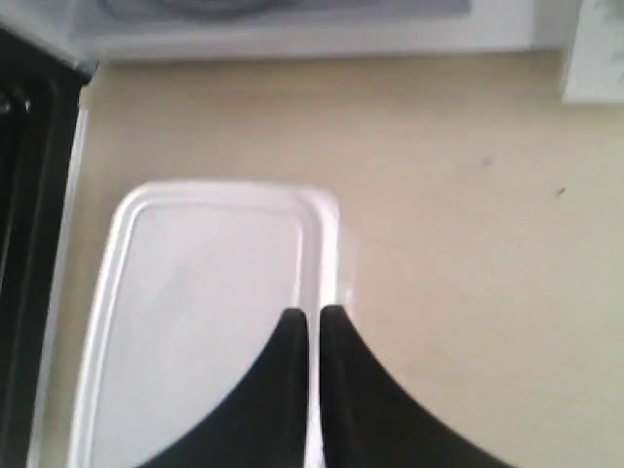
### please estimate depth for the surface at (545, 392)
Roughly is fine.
Its depth is about 0.23 m.

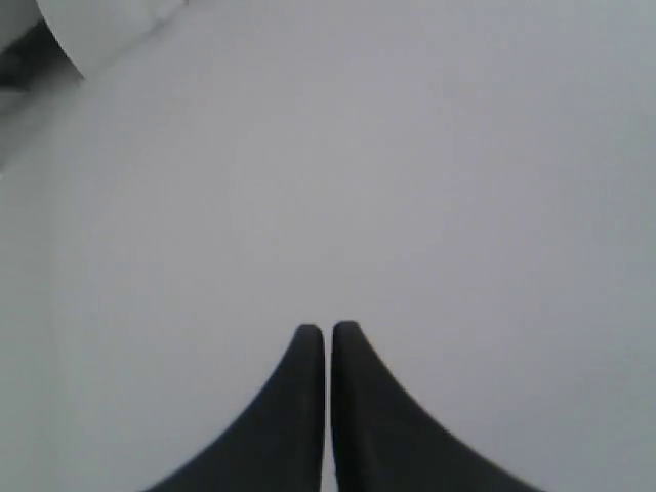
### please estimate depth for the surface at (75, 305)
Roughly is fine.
Its depth is about 0.36 m.

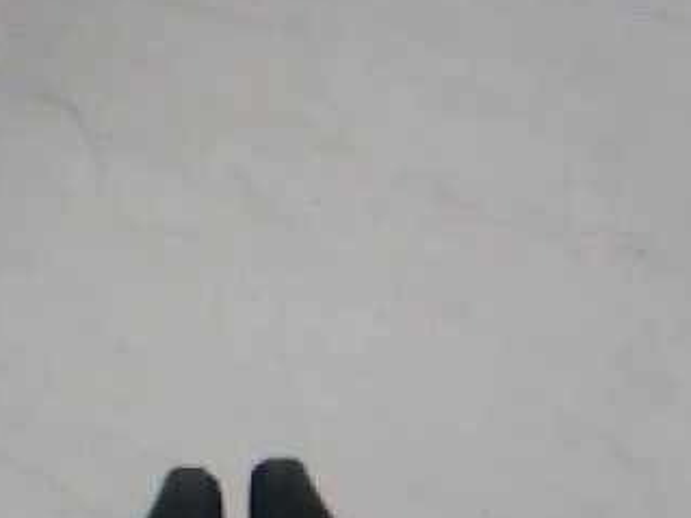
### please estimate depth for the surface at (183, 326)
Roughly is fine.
Its depth is about 0.33 m.

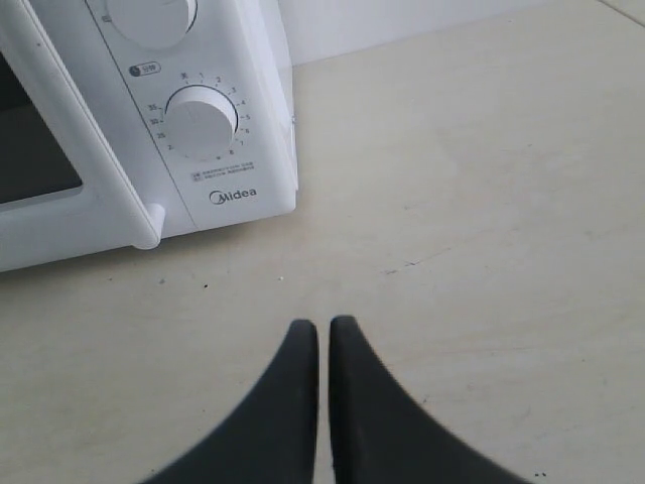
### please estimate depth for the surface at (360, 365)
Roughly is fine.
Its depth is about 0.09 m.

